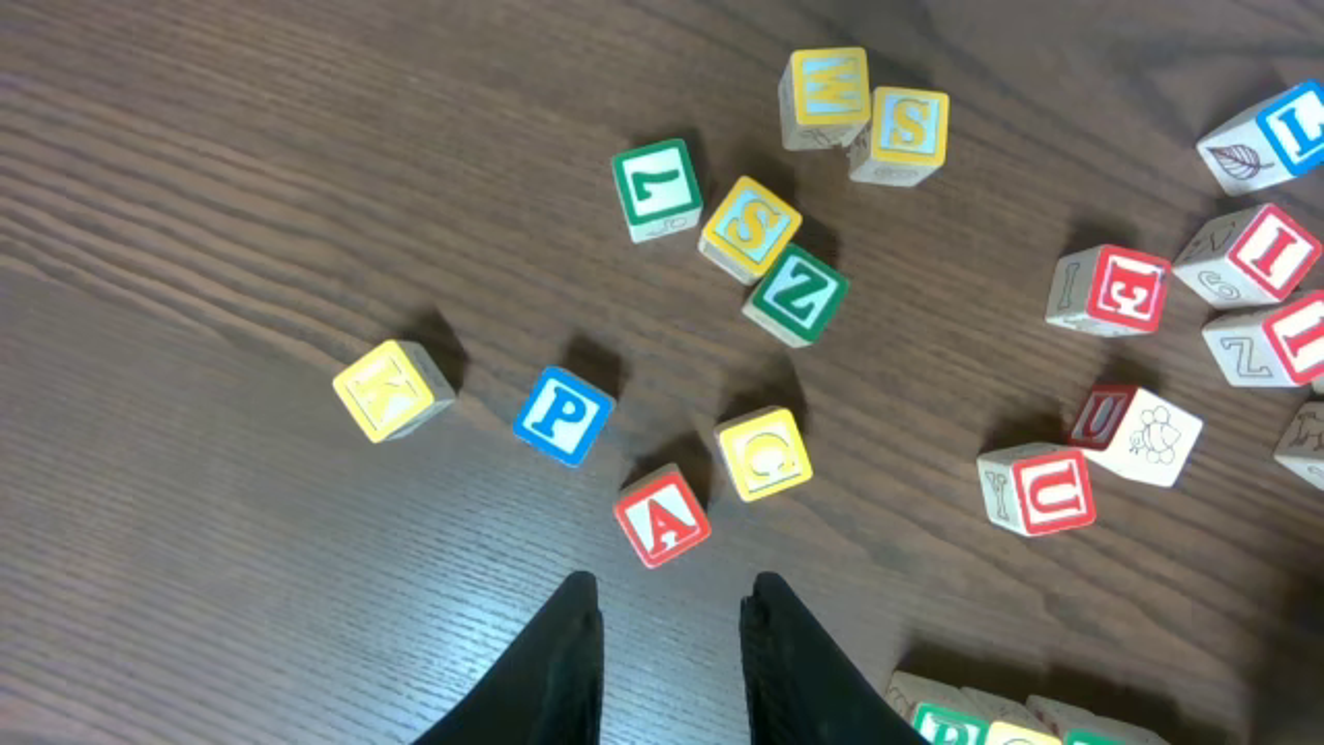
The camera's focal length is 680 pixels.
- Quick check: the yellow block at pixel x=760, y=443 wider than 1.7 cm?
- Yep
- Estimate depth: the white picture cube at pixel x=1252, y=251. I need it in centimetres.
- 26.8 cm
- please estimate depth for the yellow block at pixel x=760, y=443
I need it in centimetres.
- 26.4 cm
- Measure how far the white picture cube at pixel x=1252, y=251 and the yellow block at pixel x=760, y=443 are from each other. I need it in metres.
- 0.213 m
